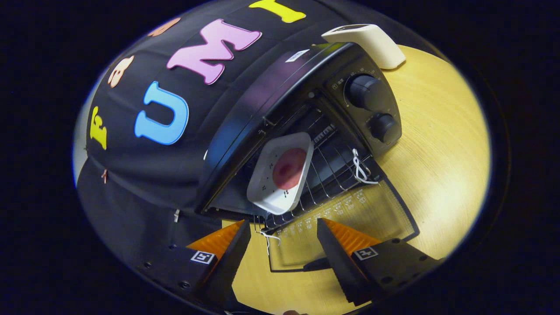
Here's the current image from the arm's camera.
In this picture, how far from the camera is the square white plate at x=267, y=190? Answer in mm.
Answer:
251
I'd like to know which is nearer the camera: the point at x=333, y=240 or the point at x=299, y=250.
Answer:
point at x=333, y=240
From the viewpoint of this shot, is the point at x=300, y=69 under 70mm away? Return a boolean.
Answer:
false
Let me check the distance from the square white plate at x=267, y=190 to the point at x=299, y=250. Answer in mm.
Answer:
145
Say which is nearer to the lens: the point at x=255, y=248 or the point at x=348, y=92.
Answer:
point at x=348, y=92
